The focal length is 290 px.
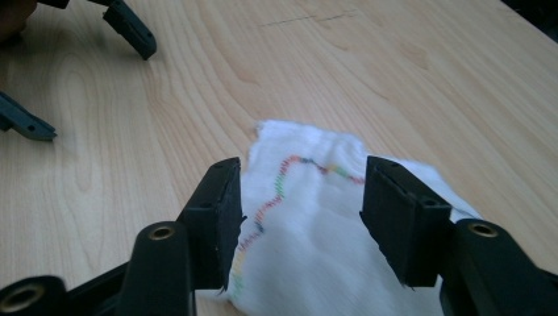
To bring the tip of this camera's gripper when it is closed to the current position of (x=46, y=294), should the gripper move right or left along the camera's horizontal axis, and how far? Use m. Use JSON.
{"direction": "left", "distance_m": 0.051}

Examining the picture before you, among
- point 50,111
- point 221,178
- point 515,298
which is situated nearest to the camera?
point 515,298

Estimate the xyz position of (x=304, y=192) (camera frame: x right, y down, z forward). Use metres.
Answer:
(0.017, 0.023, 0.187)

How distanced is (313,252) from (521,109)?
0.237 metres

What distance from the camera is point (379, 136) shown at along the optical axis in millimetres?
219

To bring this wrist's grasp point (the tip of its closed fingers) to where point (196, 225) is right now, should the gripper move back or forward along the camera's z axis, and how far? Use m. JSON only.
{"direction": "back", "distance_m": 0.042}

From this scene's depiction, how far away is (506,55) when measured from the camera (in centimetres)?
29.4

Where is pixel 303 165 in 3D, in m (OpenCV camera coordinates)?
(0.017, 0.005, 0.197)

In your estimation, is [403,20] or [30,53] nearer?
[30,53]

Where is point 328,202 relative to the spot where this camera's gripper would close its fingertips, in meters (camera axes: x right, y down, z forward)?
(0.023, 0.022, 0.073)

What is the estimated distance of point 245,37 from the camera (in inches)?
10.15

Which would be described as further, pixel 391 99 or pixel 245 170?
pixel 391 99

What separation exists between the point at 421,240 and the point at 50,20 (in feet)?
1.029

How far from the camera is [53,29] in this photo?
23.4 cm

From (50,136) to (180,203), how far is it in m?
0.089

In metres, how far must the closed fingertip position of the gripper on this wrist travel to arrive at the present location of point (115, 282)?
0.070

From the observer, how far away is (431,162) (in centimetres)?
21.2

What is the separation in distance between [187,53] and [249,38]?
0.187 ft

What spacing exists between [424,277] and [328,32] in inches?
10.00

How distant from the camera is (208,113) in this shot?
20.9cm

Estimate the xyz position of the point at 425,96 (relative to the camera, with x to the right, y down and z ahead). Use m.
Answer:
(0.128, -0.053, 0.248)

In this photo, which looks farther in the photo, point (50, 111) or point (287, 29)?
point (287, 29)

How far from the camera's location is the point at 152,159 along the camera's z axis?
18.5cm

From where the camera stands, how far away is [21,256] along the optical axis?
148 mm

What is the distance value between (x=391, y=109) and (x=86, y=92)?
0.767ft

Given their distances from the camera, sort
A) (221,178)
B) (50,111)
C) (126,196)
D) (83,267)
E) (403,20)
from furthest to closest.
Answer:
(403,20) > (50,111) > (126,196) > (83,267) > (221,178)

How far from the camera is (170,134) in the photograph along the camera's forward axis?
0.196 metres
